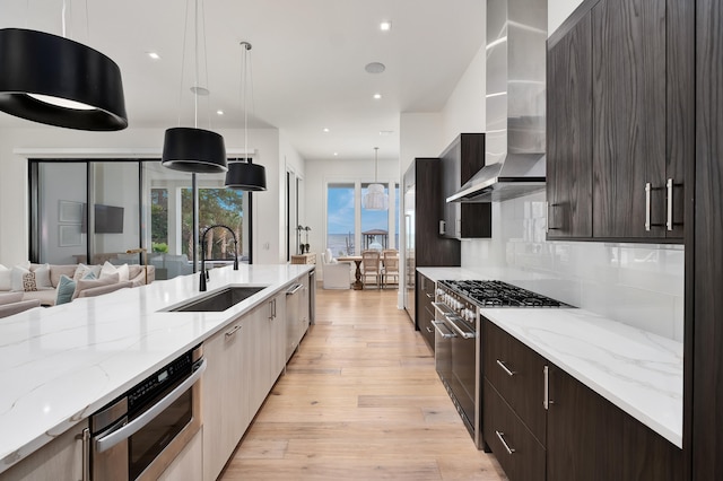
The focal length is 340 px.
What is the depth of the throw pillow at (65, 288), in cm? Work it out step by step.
Edge pixels: (67, 276), (57, 305)
True size ≈ 31.8 cm
Size in the image = √((67 - 57)² + (305 - 276)²) = 31 px
Distance = focal length × true size / size in the image = 340 × 31.8 / 31 = 348.8 cm
